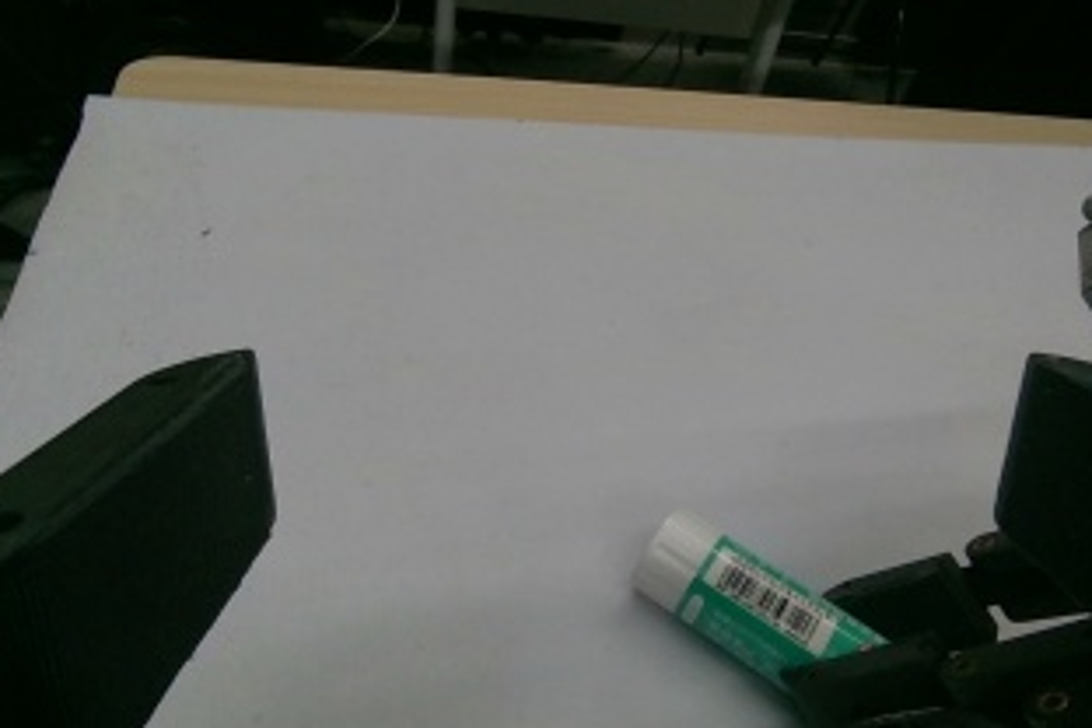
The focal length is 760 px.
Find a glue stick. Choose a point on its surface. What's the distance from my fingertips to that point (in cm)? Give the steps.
Where the fingertips would meet: pixel (652, 385), depth ~ 11.2 cm
Glue stick: pixel (778, 624), depth ~ 19.2 cm
Forward = object depth - fingertip depth = 19.2 - 11.2 = 8.0 cm
Right of the fingertips ~ 3.9 cm
Down from the fingertips ~ 6.2 cm
Total distance = sqrt(forward**2 + right**2 + down**2) = sqrt(8.0**2 + 3.9**2 + 6.2**2) = 10.8 cm
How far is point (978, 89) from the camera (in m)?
1.326
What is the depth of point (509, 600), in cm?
20.6
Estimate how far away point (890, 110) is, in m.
0.566
